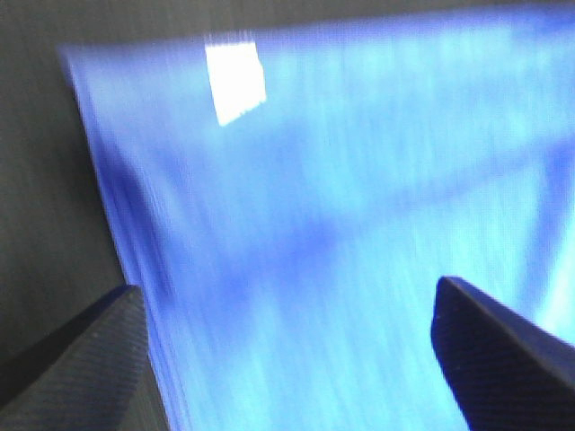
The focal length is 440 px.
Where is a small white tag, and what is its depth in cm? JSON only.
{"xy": [235, 83], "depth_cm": 20.8}
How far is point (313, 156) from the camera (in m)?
0.221
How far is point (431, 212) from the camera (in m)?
0.244
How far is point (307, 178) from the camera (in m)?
0.219
